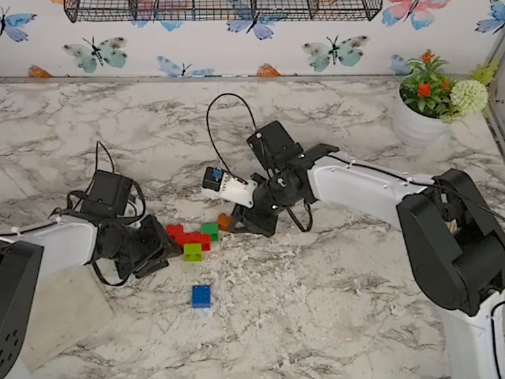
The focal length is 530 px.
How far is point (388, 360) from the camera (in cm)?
84.0
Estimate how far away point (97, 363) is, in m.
0.84
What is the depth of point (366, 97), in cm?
121.3
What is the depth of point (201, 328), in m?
0.88
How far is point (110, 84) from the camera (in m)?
1.24
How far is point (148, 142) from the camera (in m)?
1.12
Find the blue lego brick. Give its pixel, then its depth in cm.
(202, 294), 89.0 cm
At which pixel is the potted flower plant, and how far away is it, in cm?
(427, 103), 100.7 cm
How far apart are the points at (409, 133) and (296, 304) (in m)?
0.43
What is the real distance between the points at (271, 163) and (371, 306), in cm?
31.9
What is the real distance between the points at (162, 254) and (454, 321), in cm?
44.4
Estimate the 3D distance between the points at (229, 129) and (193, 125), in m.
0.08
